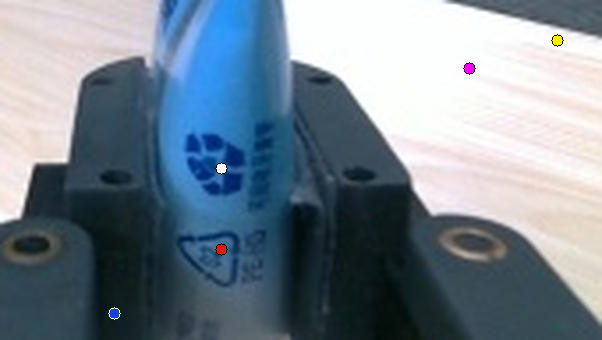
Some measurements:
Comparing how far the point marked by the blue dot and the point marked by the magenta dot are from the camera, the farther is the point marked by the magenta dot.
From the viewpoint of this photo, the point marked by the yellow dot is 37.5cm away.
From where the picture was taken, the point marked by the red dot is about 8.2cm away.
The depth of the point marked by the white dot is 7.9cm.
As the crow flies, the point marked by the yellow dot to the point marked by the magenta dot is 4.3cm.
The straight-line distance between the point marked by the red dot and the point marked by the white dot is 0.9cm.
